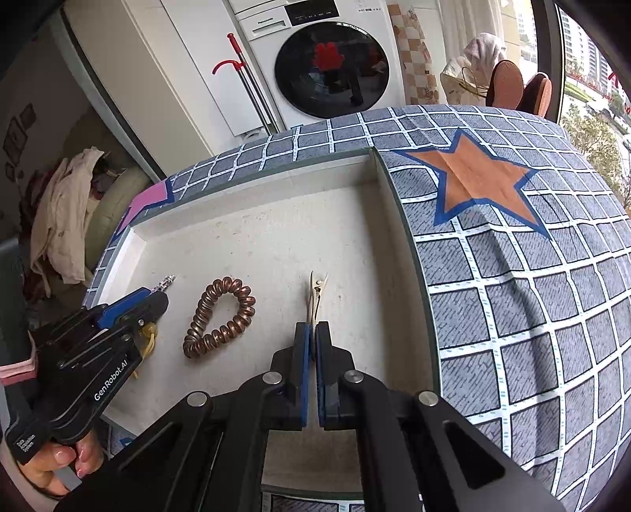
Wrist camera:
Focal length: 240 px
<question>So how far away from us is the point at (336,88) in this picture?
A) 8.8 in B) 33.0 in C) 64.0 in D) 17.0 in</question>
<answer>B</answer>
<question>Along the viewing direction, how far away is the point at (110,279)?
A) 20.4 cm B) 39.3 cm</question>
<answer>A</answer>
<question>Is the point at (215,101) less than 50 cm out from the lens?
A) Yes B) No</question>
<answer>B</answer>
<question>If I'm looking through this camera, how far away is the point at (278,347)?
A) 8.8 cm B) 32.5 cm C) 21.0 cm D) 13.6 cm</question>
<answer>D</answer>
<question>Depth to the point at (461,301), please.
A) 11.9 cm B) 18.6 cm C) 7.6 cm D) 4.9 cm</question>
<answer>A</answer>
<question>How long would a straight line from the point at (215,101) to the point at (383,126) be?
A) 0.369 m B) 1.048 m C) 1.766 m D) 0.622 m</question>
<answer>B</answer>
